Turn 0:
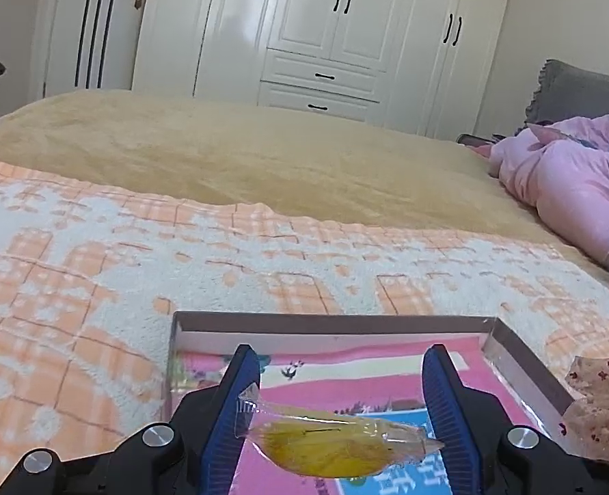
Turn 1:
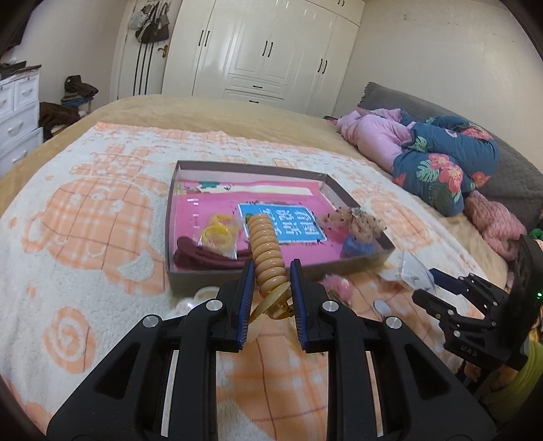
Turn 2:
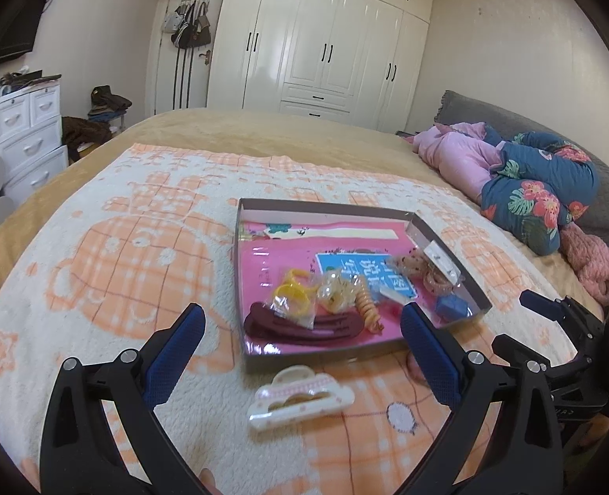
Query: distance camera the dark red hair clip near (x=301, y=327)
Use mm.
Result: 207
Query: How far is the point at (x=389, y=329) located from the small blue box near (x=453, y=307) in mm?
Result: 89
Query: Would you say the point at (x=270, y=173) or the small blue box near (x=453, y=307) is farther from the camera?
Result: point at (x=270, y=173)
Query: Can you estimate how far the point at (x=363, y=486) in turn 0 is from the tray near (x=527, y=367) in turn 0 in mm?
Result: 201
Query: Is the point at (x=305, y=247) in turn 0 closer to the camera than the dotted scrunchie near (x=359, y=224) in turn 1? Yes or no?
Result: No.
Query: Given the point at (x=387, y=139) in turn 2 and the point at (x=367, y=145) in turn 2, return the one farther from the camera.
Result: point at (x=387, y=139) in turn 2
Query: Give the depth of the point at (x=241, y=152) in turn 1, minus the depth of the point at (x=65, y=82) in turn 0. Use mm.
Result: -2156
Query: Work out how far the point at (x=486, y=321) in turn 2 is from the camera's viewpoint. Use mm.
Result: 262
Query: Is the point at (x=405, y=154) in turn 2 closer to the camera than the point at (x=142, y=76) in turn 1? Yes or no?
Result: Yes.
